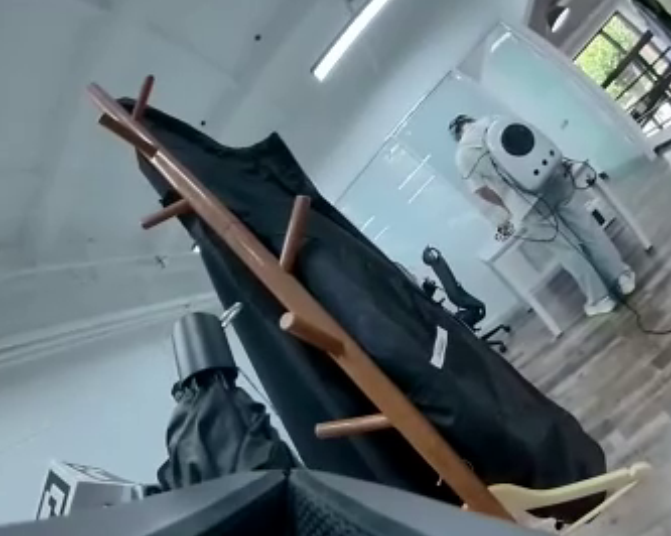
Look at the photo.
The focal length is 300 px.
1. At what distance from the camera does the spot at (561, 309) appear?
Around 2.27 metres.
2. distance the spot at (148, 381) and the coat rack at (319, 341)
Around 3.48 metres.
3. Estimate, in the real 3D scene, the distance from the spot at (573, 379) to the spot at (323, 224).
Around 1.84 metres.
